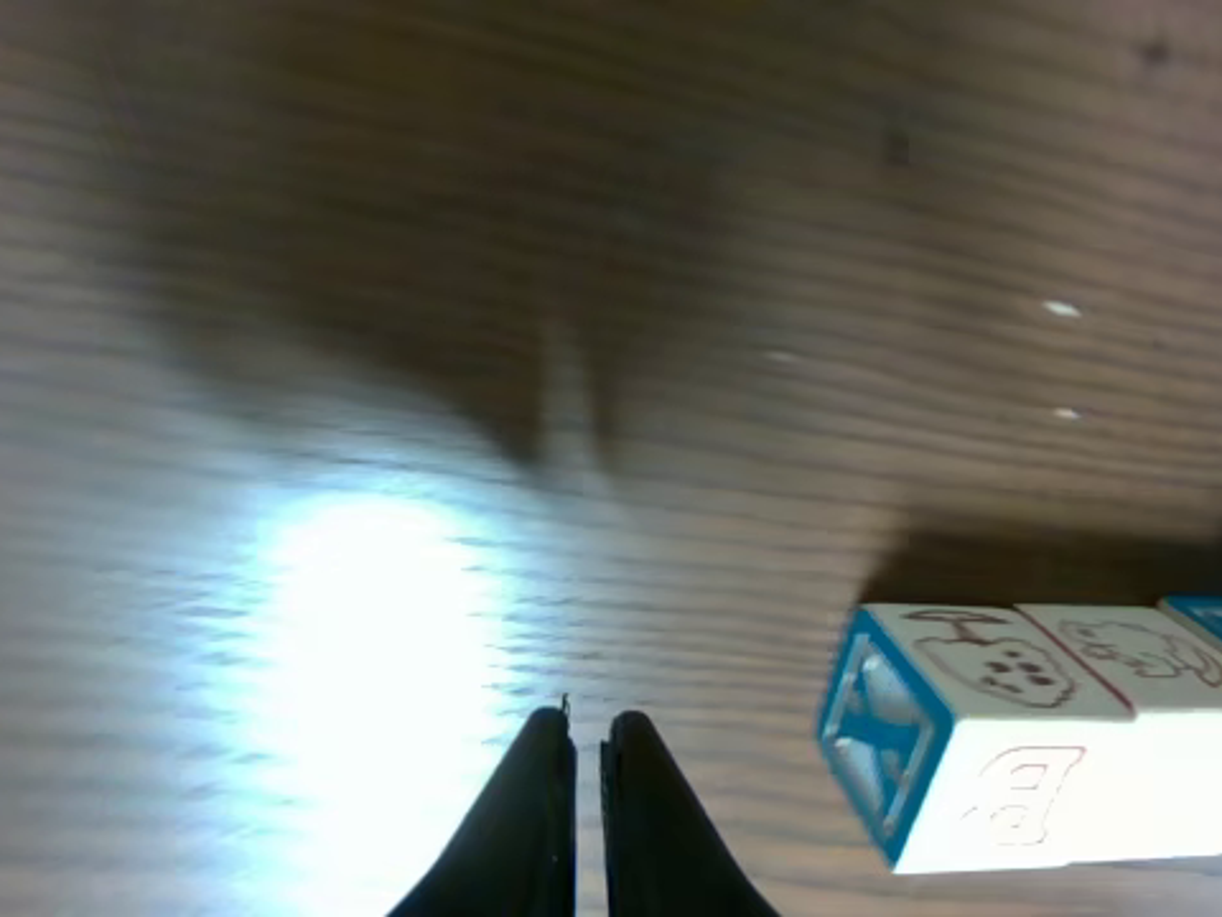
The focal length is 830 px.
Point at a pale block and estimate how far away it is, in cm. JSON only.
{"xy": [1213, 722], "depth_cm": 12.1}
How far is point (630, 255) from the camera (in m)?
0.11
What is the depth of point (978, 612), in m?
0.14
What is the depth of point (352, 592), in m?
0.12
